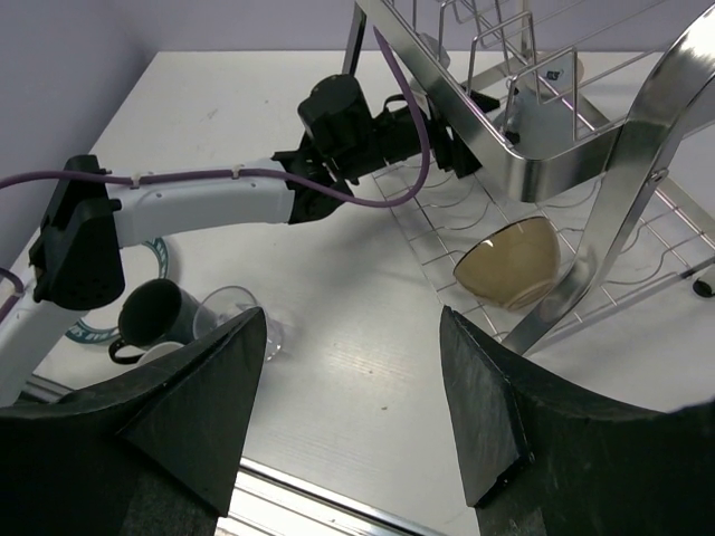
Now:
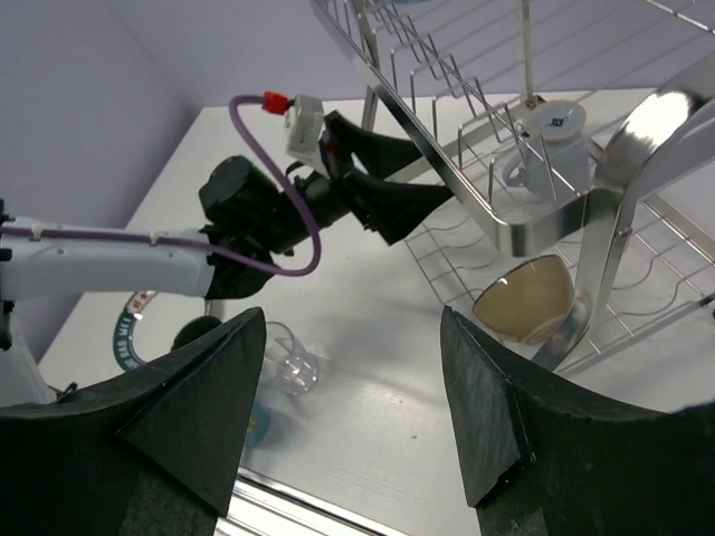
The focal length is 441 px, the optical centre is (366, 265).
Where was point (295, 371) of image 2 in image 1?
hidden
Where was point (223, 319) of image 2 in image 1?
[180, 282]
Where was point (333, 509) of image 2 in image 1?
[299, 484]
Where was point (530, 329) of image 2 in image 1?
[512, 294]
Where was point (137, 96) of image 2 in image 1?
[83, 31]
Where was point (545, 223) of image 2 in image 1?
[563, 162]
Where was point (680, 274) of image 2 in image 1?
[667, 243]
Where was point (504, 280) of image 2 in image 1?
[489, 242]
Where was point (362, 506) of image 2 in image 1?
[328, 480]
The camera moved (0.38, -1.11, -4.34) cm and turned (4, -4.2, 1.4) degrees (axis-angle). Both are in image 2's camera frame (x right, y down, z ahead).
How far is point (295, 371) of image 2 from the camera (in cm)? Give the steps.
Match in image 1: hidden, so can't triangulate
Depth by eye ≈ 62.2 cm
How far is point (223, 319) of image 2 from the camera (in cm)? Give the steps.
Match in image 1: (180, 282)
Lens distortion: small
Without the rotation = (180, 282) rotated by (-4, 4.2, -1.4) degrees = (217, 316)
Disparity in x = 217 - 223 = -6 px, too small to triangulate
Depth by eye ≈ 72.4 cm
